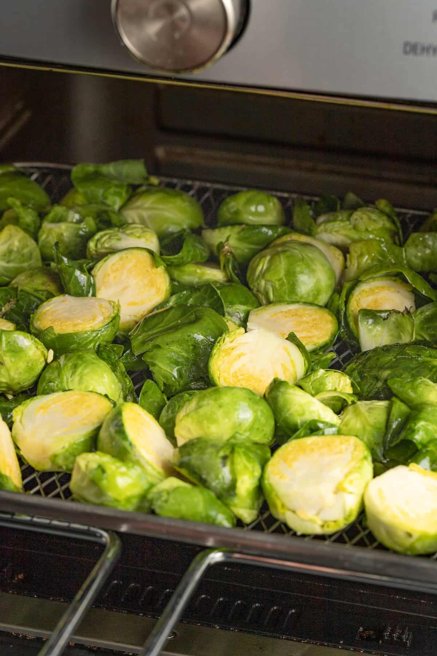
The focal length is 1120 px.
Question: What's the range from the camera to the brussels sprout at pixel (318, 483) (cm)? A rough figure will do.
Answer: 37 centimeters

Question: Is the spot at pixel (227, 139) nearer than 30 centimeters to the camera or not? Answer yes or no.
Answer: no

Question: The brussels sprout at pixel (318, 483) from the spot at pixel (227, 139), distance (cm)? A rough figure will do.
Answer: 23 centimeters

Question: Please tell me the depth of the spot at pixel (192, 320) as seen from the camera. [cm] A rough figure will do.
Answer: 44 centimeters

Question: How far apart, point to point, are the spot at pixel (192, 320) and the spot at pixel (246, 232) (cm)? A rough figure will do.
Answer: 7 centimeters

Question: Tell me the distance from the camera to the spot at pixel (47, 260). [cm] A rough figure will do.
Answer: 50 centimeters

